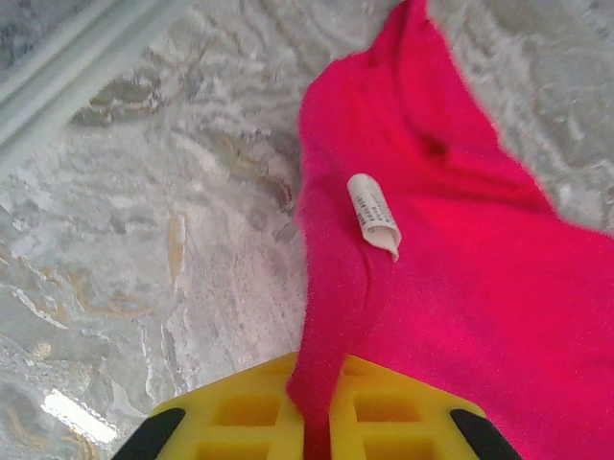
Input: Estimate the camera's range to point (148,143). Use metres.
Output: Approx. 0.276 m.
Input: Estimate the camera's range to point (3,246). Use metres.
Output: Approx. 0.248 m.
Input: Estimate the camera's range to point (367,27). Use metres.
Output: Approx. 0.330 m.
